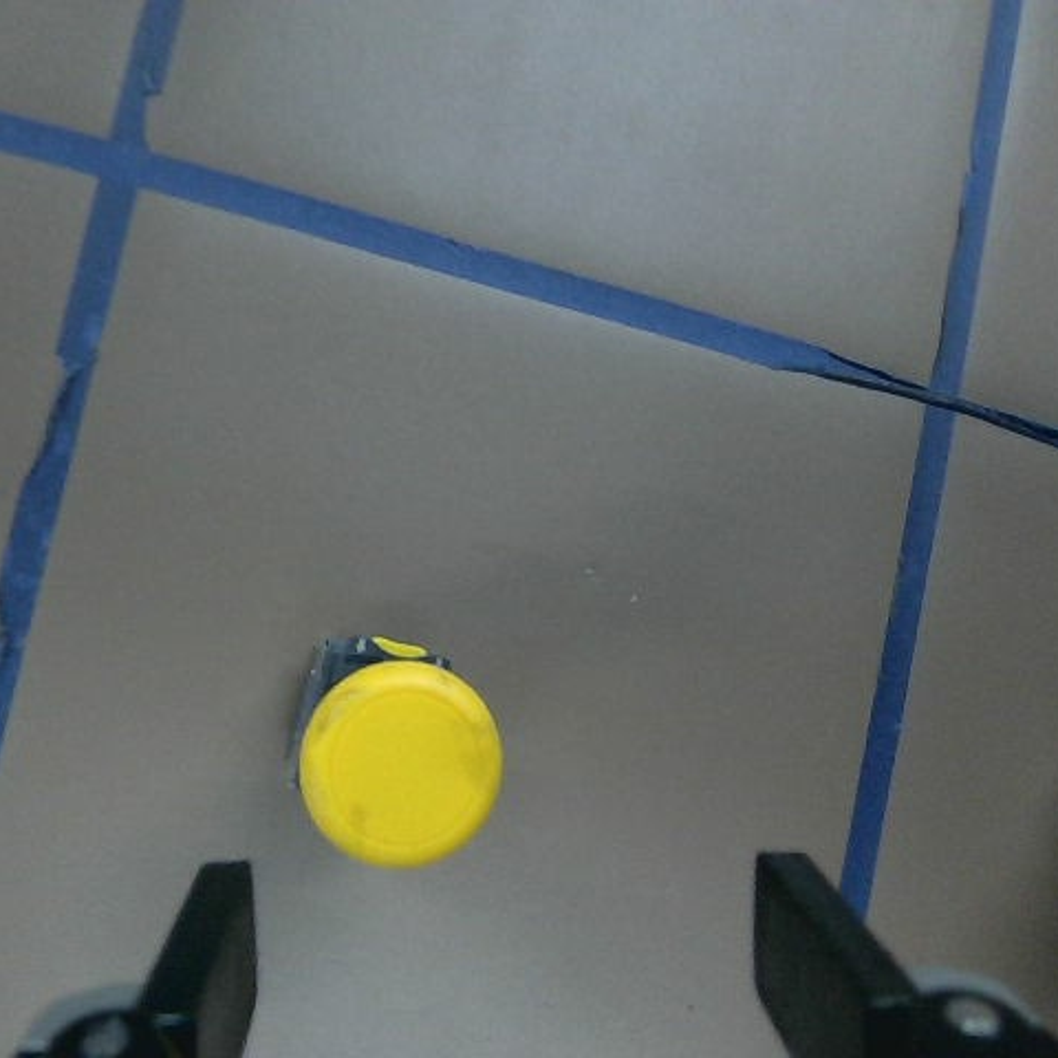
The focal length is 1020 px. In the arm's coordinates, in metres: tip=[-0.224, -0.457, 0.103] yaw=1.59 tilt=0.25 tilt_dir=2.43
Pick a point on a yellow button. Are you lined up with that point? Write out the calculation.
Yellow button: pixel (402, 748)
Spot straight below the gripper: (461, 859)
Offset right in the picture ~ -0.011 m
Offset up in the picture ~ 0.021 m
Picture right, in the arm's axes = (cos(yaw), sin(yaw)) = (cos(1.59), sin(1.59)) = (-0.019, 1.000)
Picture up, in the arm's axes = (-sin(yaw), cos(yaw)) = (-1.000, -0.019)
Move = offset right * picture right + offset up * picture up = -0.011 * (-0.019, 1.000) + 0.021 * (-1.000, -0.019) = (-0.021, -0.011) m
New position = tip + move = (-0.224, -0.457) + (-0.021, -0.011) = (-0.245, -0.468) m
Length of the move = sqrt((-0.021)**2 + (-0.011)**2) = 0.024 m
Lined up (within 0.02 m)? 0.024 >= 0.02, so no
